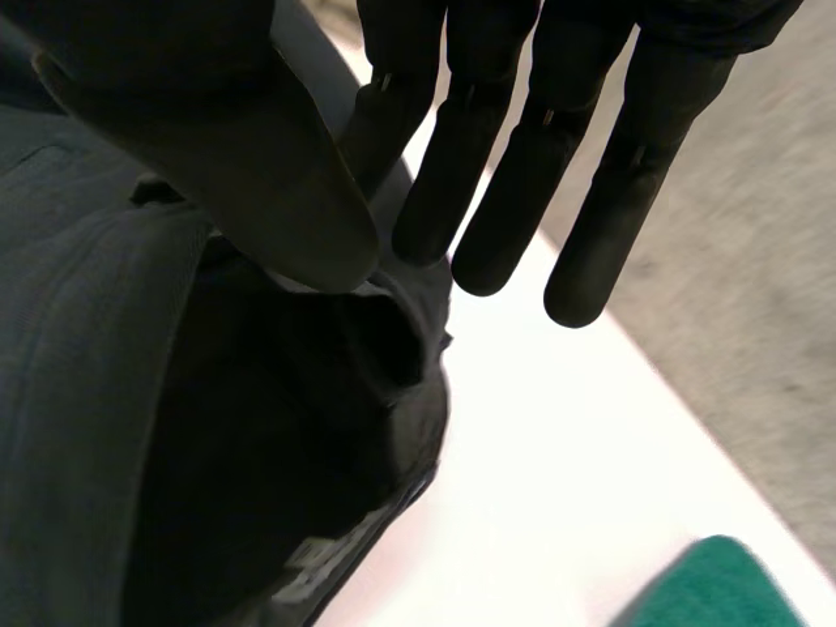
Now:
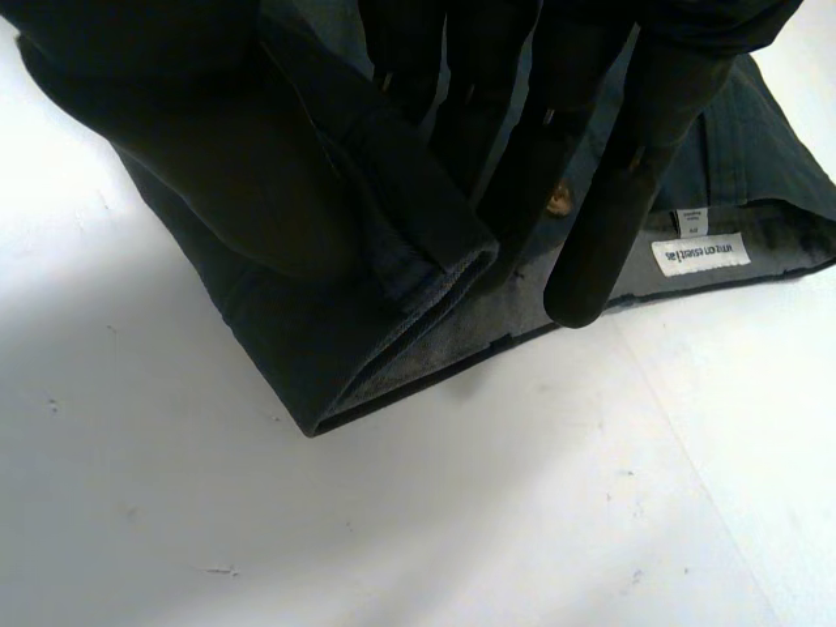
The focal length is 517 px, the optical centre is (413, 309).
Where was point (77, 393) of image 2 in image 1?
out of view
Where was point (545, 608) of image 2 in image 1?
out of view
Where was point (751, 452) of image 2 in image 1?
out of view
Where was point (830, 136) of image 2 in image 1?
[554, 401]
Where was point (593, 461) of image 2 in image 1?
out of view
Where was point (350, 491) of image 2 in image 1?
out of view
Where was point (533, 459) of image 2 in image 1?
out of view
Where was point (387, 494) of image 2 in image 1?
out of view
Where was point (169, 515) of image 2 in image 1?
out of view
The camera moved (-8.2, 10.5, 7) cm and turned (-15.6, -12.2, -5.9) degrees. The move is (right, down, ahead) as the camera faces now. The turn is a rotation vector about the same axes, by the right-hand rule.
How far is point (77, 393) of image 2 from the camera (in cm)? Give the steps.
Same point in image 1: out of view, so can't triangulate
Estimated depth ≈ 14.2 cm
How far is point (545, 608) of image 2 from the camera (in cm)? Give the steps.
Same point in image 1: out of view, so can't triangulate
Estimated depth ≈ 17.1 cm
